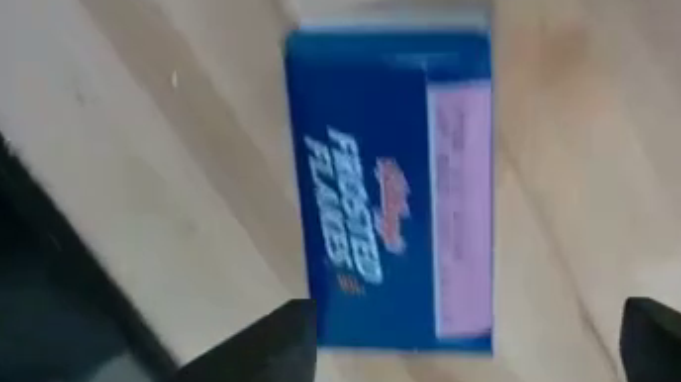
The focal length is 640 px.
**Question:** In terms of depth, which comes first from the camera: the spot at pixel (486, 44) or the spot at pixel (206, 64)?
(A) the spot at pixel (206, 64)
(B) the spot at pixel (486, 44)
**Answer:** B

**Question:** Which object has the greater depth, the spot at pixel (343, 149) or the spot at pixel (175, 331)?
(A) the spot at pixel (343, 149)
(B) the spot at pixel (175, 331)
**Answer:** B

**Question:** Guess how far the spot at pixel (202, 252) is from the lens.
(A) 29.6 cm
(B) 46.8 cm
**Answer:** A

